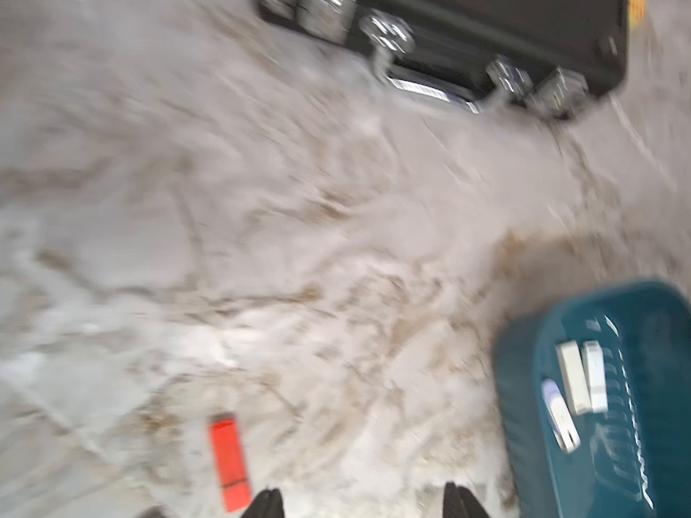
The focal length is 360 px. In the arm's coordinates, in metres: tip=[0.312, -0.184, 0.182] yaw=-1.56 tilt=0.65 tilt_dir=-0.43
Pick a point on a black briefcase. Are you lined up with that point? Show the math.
Black briefcase: at (480, 39)
Going straight down, the gripper lands at: (294, 401)
Error right in the image ≈ 0.121 m
Error up in the image ≈ 0.241 m
Image right, in the arm's axes = (cos(yaw), sin(yaw)) = (cos(-1.56), sin(-1.56)) = (0.011, -1.000)
Image up, in the arm's axes = (-sin(yaw), cos(yaw)) = (1.000, 0.011)
Move = error right · image right + error up · image up = 0.121 · (0.011, -1.000) + 0.241 · (1.000, 0.011) = (0.242, -0.118) m
New position = tip + move = (0.312, -0.184) + (0.242, -0.118) = (0.554, -0.302) m
Length of the move = √(0.242² + (-0.118)²) = 0.269 m
Lined up (within 0.02 m)? 0.269 ≥ 0.02, so no
